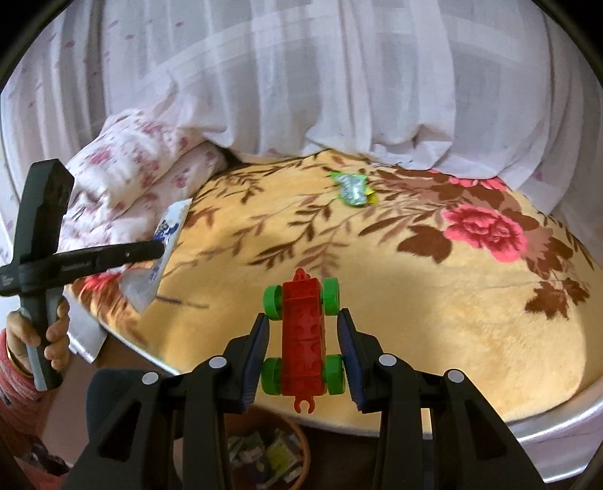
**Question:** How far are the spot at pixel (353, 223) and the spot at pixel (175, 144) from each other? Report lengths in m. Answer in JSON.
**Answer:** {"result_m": 0.500}

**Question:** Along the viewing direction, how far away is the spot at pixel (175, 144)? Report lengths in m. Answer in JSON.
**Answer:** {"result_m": 0.492}

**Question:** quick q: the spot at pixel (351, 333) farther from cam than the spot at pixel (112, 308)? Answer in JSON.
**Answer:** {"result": false}

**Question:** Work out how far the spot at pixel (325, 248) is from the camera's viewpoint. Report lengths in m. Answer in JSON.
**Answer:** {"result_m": 0.381}

